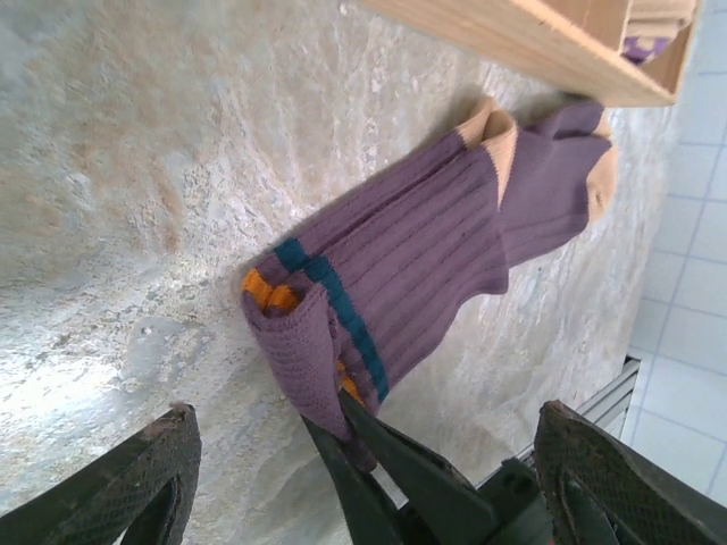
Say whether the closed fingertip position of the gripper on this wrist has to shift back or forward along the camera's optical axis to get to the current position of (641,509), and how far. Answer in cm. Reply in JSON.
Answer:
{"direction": "back", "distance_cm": 3.5}

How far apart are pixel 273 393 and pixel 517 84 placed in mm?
204

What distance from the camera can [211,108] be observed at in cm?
13.6

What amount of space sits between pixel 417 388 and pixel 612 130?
0.264m

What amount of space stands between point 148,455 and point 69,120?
3.48 inches

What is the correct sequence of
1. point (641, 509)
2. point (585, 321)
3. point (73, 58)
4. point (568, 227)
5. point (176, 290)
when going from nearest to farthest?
point (641, 509), point (73, 58), point (176, 290), point (568, 227), point (585, 321)

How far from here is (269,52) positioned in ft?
0.471

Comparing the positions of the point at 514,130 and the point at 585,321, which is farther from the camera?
the point at 585,321

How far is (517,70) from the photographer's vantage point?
0.235 m

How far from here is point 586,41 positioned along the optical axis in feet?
0.602

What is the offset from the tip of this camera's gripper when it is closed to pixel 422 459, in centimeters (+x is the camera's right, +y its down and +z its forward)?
(2.0, 3.4, 6.6)

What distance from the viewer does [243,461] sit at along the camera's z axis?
17.8cm

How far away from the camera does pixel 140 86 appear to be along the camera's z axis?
12.1 centimetres

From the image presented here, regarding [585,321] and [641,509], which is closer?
[641,509]

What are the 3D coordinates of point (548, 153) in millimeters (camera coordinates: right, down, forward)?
(104, -67, 247)

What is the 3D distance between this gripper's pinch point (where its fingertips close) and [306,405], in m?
0.075

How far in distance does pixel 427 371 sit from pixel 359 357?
0.071 metres

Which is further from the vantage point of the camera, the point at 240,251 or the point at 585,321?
the point at 585,321

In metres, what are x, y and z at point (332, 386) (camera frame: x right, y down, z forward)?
(-0.011, 0.043, 0.169)

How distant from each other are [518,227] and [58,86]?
0.751ft

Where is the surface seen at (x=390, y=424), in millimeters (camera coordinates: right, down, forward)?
(15, 80, 239)

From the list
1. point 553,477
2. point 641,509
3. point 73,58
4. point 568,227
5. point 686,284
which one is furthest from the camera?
point 686,284

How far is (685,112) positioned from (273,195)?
1.681 feet

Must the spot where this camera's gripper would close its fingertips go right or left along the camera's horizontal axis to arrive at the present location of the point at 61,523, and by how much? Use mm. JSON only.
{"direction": "left", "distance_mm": 38}

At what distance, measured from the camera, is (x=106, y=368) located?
133 mm

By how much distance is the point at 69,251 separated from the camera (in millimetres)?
119

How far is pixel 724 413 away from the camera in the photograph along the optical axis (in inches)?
21.44
